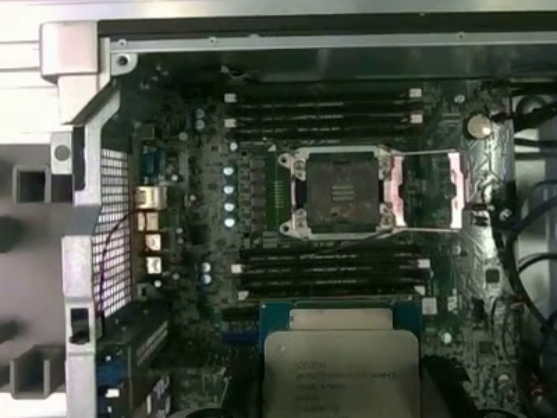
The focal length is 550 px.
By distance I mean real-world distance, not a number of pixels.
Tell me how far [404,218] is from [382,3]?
18.7 cm

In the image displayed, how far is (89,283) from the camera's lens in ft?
1.02

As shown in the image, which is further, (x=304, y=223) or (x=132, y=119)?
(x=304, y=223)

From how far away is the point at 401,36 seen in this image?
0.30 meters

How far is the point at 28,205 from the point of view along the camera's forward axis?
1.560 feet

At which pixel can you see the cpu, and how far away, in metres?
[341,390], 0.155 metres

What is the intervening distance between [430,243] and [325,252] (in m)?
0.09

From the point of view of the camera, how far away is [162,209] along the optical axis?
0.43 m

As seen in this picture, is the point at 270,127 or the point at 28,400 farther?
the point at 28,400

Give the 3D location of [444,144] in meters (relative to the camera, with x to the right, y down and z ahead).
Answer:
(0.138, -0.054, 0.448)

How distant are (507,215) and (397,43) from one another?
21.5cm

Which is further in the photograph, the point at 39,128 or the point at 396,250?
the point at 39,128

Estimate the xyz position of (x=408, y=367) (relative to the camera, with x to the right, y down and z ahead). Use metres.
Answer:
(0.036, 0.044, 0.154)

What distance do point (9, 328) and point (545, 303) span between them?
0.45 metres

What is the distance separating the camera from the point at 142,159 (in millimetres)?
449

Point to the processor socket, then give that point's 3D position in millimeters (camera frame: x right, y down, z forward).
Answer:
[339,191], at (50, -15, 450)

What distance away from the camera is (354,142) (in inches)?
17.72

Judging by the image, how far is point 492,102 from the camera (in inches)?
17.50

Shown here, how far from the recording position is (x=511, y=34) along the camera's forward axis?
0.973 ft
